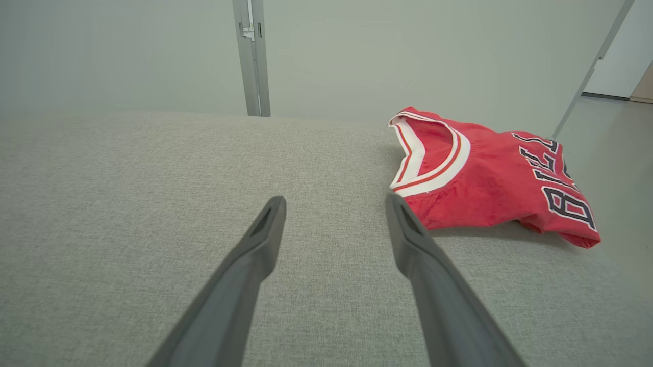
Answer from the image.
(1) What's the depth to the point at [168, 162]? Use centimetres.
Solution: It's 31.3 cm away.
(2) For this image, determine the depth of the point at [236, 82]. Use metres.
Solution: That's 0.752 m.
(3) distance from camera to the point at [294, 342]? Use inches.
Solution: Maybe 6.8 in.
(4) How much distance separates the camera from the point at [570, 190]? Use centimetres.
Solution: About 24.0 cm.
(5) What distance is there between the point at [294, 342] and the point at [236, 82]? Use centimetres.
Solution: Estimated: 75.5 cm.
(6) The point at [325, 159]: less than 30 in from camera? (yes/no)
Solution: Yes.
